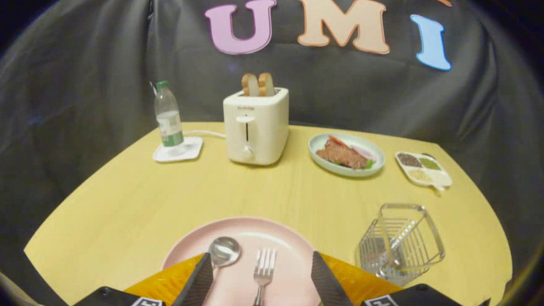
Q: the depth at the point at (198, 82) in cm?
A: About 80cm.
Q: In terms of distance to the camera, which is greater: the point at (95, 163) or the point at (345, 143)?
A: The point at (95, 163).
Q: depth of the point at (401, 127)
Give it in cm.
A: About 71cm.
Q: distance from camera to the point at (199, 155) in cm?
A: About 53cm.
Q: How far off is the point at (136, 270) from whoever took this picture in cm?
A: About 21cm.
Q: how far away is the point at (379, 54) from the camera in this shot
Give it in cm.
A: About 59cm.
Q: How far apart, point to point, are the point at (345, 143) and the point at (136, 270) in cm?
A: About 58cm.
